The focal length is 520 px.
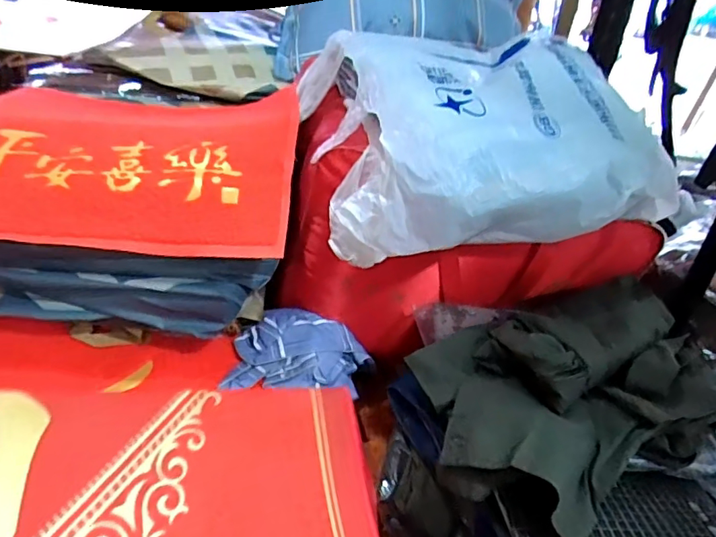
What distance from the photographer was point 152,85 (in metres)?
1.160

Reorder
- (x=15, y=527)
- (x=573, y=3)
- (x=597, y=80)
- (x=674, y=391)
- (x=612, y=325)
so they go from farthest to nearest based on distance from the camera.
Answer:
(x=573, y=3)
(x=597, y=80)
(x=612, y=325)
(x=674, y=391)
(x=15, y=527)

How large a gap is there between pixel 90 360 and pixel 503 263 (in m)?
0.677

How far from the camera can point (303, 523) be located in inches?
18.36

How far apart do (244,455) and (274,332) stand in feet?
1.350

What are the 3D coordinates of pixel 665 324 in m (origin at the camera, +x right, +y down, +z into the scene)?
(0.440, 0.079, 0.739)

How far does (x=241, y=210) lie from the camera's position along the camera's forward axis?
758mm

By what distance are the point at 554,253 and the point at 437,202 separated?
0.252m

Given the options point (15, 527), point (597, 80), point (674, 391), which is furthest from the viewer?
point (597, 80)

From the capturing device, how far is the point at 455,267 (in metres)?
0.803

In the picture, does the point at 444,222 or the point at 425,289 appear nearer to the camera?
the point at 444,222

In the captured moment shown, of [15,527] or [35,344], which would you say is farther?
[35,344]

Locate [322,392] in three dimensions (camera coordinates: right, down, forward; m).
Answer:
(-0.036, 0.128, 0.531)

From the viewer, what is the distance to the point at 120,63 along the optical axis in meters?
1.162

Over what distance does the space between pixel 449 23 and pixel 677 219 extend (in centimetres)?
70.4

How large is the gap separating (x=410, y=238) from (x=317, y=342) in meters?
0.271

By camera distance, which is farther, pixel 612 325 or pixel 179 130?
pixel 179 130

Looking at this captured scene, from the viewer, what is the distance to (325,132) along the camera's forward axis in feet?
2.918

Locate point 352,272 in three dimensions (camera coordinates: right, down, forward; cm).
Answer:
(-1.0, 0.8, 90.0)

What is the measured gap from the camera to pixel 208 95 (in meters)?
1.128

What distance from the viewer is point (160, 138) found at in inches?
32.21

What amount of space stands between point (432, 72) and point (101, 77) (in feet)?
2.609

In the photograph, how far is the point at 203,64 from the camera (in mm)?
1170
